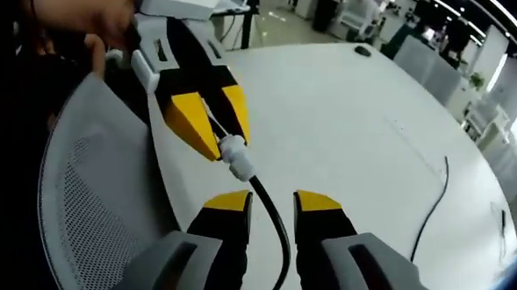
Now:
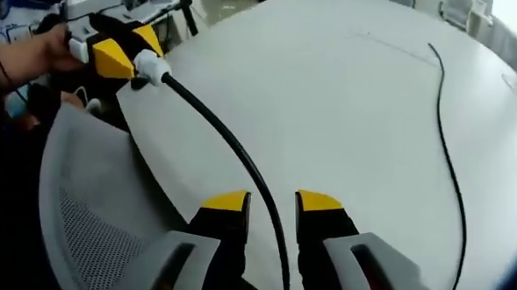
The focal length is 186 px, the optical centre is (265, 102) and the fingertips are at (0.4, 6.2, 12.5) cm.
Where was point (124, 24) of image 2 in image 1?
[212, 68]
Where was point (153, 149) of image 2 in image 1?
[168, 160]
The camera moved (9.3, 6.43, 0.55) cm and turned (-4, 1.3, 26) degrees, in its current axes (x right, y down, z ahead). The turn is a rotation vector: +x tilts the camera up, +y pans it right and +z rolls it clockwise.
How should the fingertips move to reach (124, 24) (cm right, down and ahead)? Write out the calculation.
In image 1: (212, 68)
Lens distortion: too large to triangulate
Depth ≈ 13.8 cm
Right of the camera ≈ -14.6 cm
Down from the camera ≈ -8.0 cm
From the fingertips = (right, down, depth) - fingertips = (-14.6, -8.0, 13.8) - (0.4, 6.2, 12.5) = (-15.0, -14.2, 1.3) cm
If I closed now, would that point be between the fingertips? no
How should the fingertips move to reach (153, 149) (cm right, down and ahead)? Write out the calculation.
In image 1: (168, 160)
Lens distortion: too large to triangulate
Depth ≈ 27.5 cm
Right of the camera ≈ -19.6 cm
Down from the camera ≈ 8.3 cm
From the fingertips = (right, down, depth) - fingertips = (-19.6, 8.3, 27.5) - (0.4, 6.2, 12.5) = (-20.0, 2.1, 15.0) cm
If I closed now, would that point be between the fingertips? no
